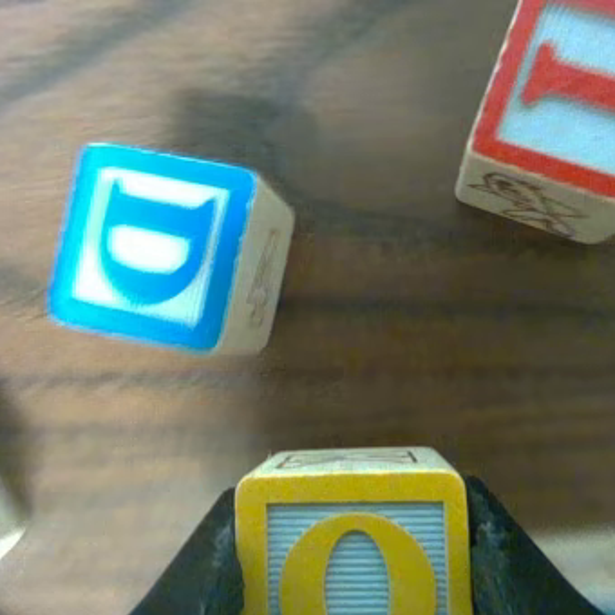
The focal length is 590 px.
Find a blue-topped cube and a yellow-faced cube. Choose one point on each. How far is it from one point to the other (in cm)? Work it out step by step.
Blue-topped cube: pixel (176, 234), depth ≈ 9.4 cm
Yellow-faced cube: pixel (350, 514), depth ≈ 7.8 cm
Difference in the image plane ≈ 4.8 cm
Depth difference = 9.4 − 7.8 = 1.6 cm
Straight-line distance = √(difference in the image plane² + depth difference²) = √(4.8² + 1.6²) = 5.1 cm
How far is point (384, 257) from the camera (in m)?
0.120
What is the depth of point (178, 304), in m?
0.094
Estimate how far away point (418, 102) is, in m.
0.120
